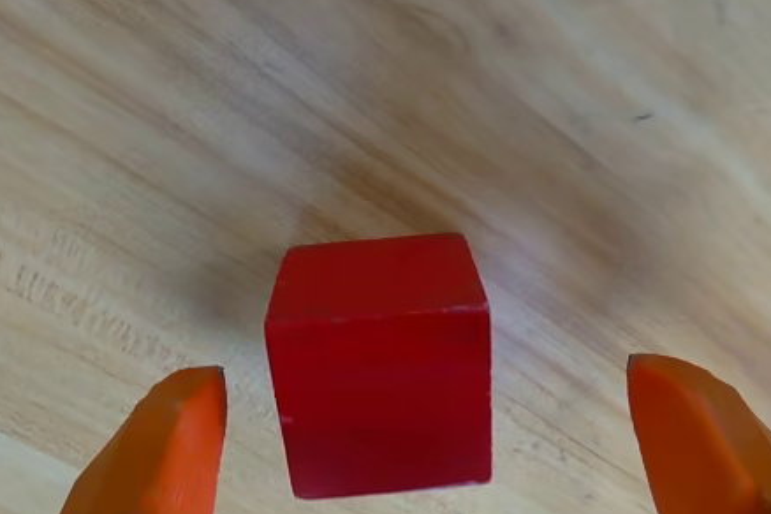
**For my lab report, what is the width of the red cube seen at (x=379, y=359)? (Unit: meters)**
about 0.039 m

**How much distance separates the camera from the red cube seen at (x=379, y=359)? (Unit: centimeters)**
about 12.3 cm

